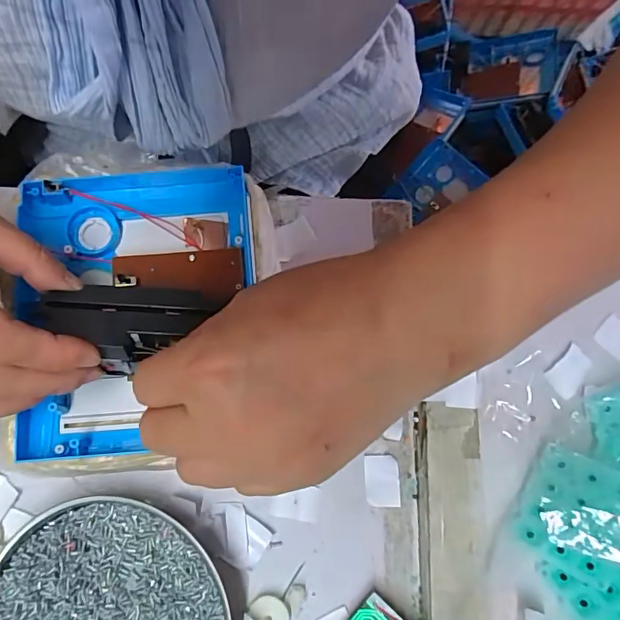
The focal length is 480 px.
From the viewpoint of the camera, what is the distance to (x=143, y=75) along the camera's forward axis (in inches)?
8.26

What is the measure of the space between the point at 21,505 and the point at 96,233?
17.1 centimetres

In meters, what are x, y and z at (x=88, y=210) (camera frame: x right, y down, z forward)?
(-0.135, -0.059, 0.278)

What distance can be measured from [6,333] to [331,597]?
8.81 inches

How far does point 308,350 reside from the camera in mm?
160

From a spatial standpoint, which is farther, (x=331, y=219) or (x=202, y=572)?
(x=331, y=219)

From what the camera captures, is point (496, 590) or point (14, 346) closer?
point (14, 346)

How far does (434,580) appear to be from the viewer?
0.867 feet

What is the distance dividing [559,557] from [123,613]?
237 mm

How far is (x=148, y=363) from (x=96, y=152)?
0.170 m

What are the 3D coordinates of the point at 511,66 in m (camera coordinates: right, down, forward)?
(0.299, -0.367, 0.822)

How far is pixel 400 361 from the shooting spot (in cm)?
16.4

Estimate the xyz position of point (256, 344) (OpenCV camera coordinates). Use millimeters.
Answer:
(-19, 12, 156)

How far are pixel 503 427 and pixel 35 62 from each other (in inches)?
12.00

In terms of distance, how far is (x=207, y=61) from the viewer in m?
0.204

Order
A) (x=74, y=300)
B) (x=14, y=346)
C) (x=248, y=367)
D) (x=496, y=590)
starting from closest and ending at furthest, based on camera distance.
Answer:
1. (x=248, y=367)
2. (x=14, y=346)
3. (x=74, y=300)
4. (x=496, y=590)

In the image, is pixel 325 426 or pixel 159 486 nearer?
pixel 325 426

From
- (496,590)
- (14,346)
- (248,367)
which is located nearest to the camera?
(248,367)

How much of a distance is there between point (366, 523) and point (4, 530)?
0.703 feet

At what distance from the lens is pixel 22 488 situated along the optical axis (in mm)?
257

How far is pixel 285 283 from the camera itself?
0.170 meters

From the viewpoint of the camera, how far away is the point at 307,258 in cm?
32.2

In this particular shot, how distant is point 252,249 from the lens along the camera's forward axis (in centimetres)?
27.7
